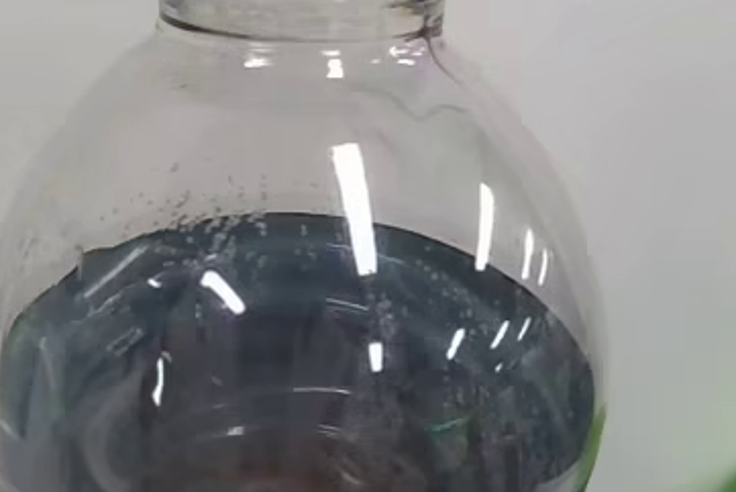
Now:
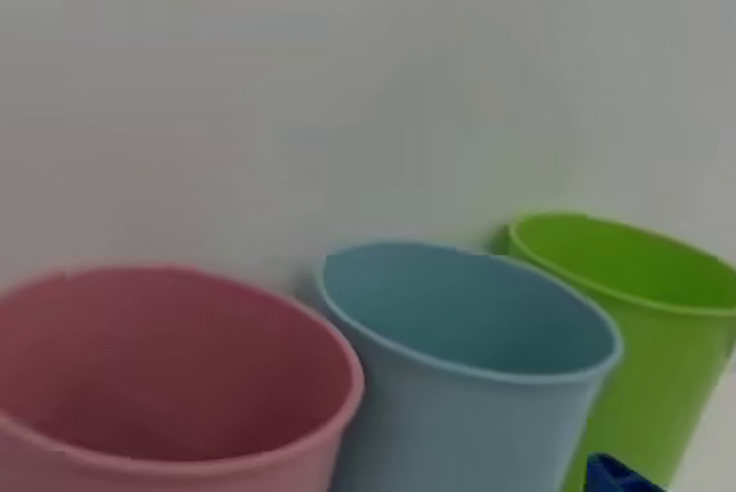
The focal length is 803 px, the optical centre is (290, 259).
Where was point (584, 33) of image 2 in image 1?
out of view
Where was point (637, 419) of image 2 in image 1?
out of view
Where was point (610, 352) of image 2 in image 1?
out of view
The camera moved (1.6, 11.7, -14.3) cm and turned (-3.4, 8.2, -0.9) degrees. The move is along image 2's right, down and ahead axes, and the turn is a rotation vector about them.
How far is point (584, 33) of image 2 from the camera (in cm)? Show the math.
Same point in image 1: out of view, so can't triangulate
Depth by eye: about 54.2 cm
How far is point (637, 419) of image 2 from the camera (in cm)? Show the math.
Same point in image 1: out of view, so can't triangulate
Depth by eye: about 49.6 cm
